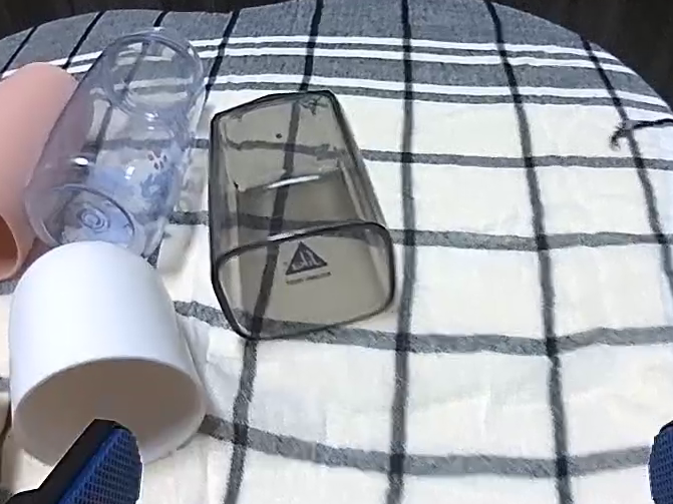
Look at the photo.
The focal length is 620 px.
Operator: Sweeping the smoky square cup at (x=295, y=211) farther from the white cup at (x=99, y=350): fingers go on which side of the smoky square cup at (x=295, y=211), right or left, in the camera view?
Robot: Left
Operator: If you number the objects in this photo along a horizontal line so that the white cup at (x=99, y=350) gets a larger number than the smoky square cup at (x=295, y=211), do you start counting from the left or right?
Robot: Right
